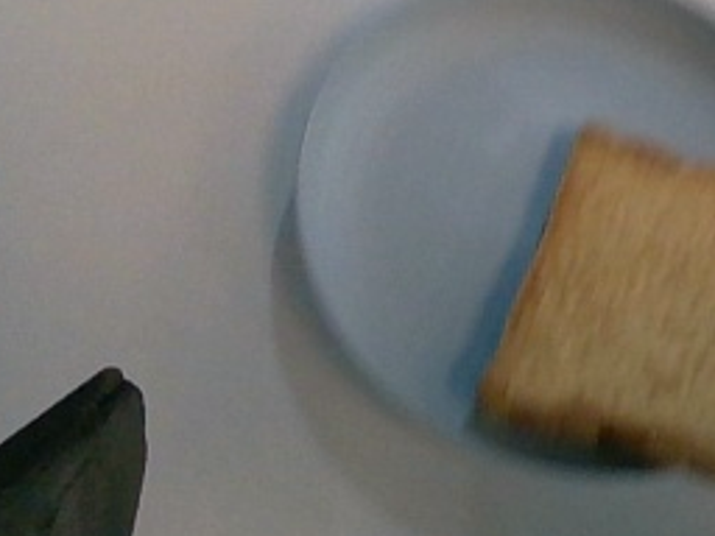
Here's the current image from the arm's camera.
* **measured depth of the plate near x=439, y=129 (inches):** 16.2
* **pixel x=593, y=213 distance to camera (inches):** 14.8
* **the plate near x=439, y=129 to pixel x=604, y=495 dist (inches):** 5.7
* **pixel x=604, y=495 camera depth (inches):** 14.3
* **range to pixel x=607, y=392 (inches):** 13.7
